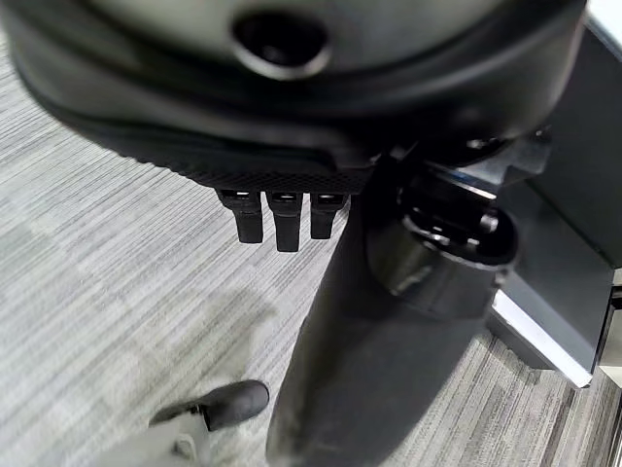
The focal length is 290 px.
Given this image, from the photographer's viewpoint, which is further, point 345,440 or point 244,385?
point 244,385

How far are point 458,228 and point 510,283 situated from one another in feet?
2.211

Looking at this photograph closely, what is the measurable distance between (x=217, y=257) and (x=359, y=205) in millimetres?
591

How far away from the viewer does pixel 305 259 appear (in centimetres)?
67.1

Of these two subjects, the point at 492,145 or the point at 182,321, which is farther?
the point at 182,321

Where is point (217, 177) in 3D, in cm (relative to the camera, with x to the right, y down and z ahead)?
(-2.9, -1.8, 7.9)

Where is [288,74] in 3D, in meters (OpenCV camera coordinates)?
(-0.006, -0.029, 0.050)

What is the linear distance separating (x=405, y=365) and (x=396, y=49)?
0.201 ft

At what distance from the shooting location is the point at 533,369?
0.786 metres

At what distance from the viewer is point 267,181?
0.083 metres

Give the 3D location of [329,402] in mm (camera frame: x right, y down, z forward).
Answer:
(1, 42, 80)

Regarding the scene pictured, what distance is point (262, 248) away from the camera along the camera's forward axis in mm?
646

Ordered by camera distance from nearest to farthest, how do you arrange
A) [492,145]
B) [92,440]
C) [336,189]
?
[492,145] < [336,189] < [92,440]

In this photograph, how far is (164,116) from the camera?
55 mm

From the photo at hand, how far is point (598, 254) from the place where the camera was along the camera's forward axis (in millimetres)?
744

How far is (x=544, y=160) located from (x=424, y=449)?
0.759 meters

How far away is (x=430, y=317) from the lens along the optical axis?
0.060m

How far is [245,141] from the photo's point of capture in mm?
60

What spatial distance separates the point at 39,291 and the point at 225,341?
0.329 meters

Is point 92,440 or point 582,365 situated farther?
point 582,365

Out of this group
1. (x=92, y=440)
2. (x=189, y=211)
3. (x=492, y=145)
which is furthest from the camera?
(x=189, y=211)

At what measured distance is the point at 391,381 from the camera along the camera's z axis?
0.069 m

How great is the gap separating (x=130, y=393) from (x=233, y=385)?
172mm
